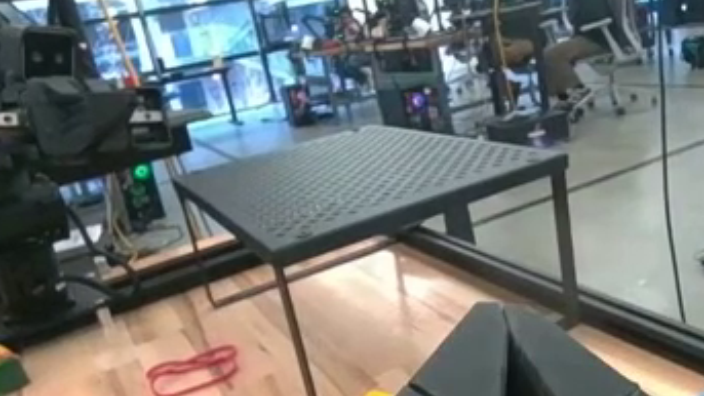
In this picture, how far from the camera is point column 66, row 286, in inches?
29.3 inches
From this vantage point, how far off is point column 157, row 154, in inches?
25.0 inches
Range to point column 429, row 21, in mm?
4211 millimeters
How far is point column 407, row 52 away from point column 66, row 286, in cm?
349.4 centimeters
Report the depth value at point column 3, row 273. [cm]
69.4 centimeters
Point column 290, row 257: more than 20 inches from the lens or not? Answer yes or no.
no
